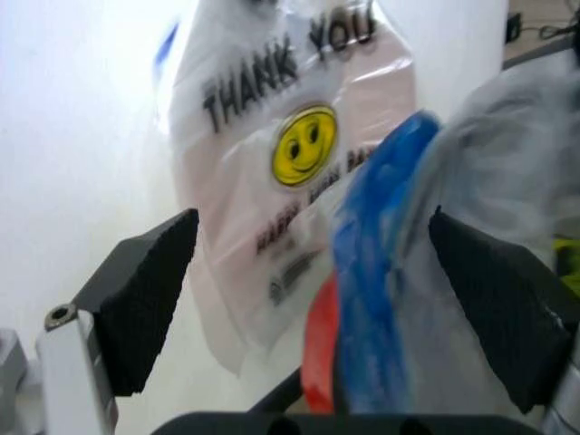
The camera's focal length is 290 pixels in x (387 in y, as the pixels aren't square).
Q1. i need the depth for the spot at pixel (225,30)
Give it in centimetres.
A1. 30.3 centimetres

Q2. Estimate the real-world distance between the spot at pixel (291,120) and the spot at pixel (192,113). Give it in centimetres.
A2. 13.3 centimetres

Q3. Please tell me whether the spot at pixel (226,264) or the spot at pixel (192,113) is farther from the camera.
A3. The spot at pixel (226,264)

Q4. how far is the spot at pixel (222,71) from the spot at pixel (430,47) in real life
Give it in centimetres.
A4. 38.0 centimetres

Q5. Please give distance of the spot at pixel (225,30) from the spot at pixel (49,290). Give it in centimetres.
A5. 29.3 centimetres

